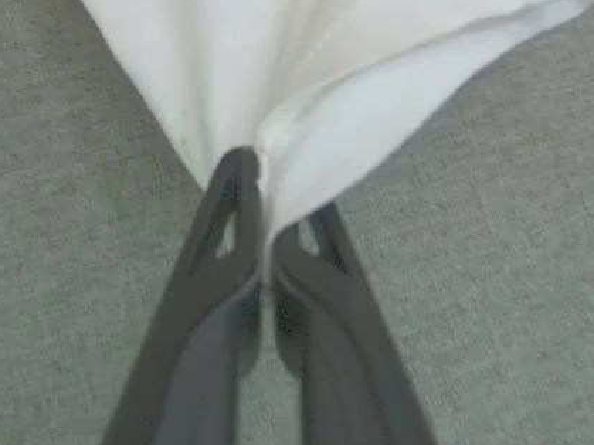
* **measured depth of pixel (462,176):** 0.187 m
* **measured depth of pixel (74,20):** 0.176 m
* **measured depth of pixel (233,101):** 0.133 m
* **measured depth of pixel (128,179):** 0.171 m
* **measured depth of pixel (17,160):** 0.167 m
